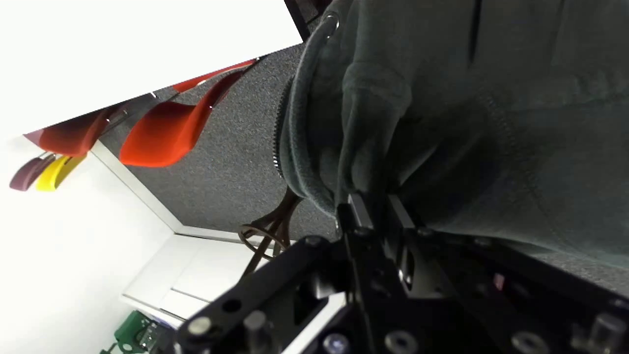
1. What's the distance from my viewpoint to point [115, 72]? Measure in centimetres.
Point [115, 72] sits about 77.2 centimetres away.
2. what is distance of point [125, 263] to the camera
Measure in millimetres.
Point [125, 263] sits about 3175 millimetres away.
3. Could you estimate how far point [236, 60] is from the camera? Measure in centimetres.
58.1 centimetres.
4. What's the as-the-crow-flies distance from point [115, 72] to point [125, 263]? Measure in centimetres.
Looks like 292.8 centimetres.
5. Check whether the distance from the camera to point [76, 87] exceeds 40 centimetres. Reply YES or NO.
YES
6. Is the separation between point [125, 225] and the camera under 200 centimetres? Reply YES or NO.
NO
